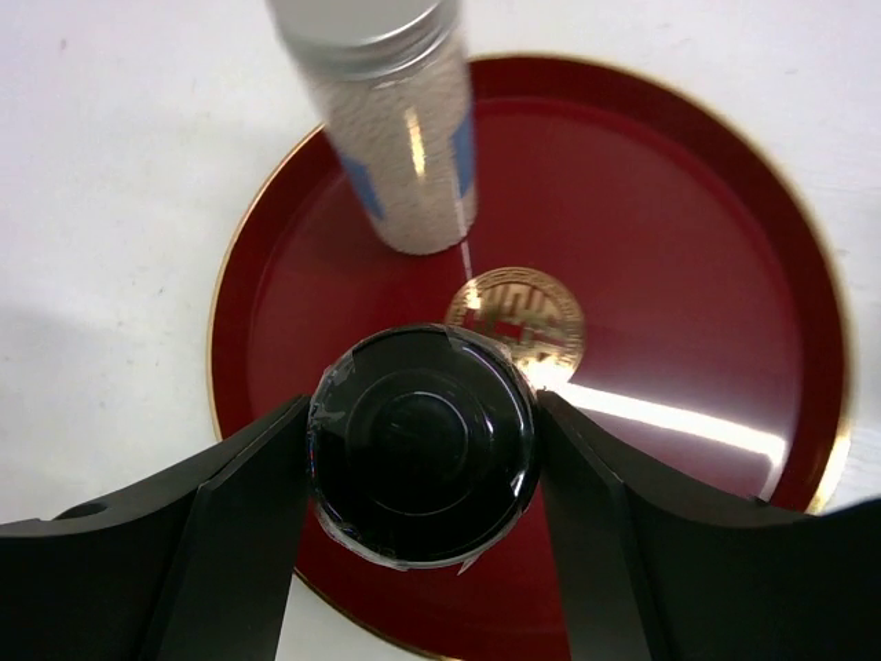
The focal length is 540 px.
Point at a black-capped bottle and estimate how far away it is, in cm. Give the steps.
Location: (423, 435)
Opposite edges: (423, 325), (423, 568)
Apparent size = 568 - 325 = 243 px
Real size ≈ 5.7 cm
Distance from the camera = focal length * real size / apparent size = 540 * 5.7 / 243 = 12.7 cm
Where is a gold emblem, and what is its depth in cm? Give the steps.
Location: (518, 314)
Opposite edges: (469, 278), (581, 359)
Apparent size = sqrt((581 - 469)^2 + (359 - 278)^2) = 138 px
Real size ≈ 7.1 cm
Distance from the camera = focal length * real size / apparent size = 540 * 7.1 / 138 = 27.8 cm
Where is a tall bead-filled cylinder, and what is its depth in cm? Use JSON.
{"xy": [393, 124], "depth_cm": 18.2}
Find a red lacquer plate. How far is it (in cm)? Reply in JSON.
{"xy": [688, 247], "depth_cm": 28.2}
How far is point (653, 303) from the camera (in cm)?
27.6
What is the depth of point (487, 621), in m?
0.24
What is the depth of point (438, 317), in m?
0.28
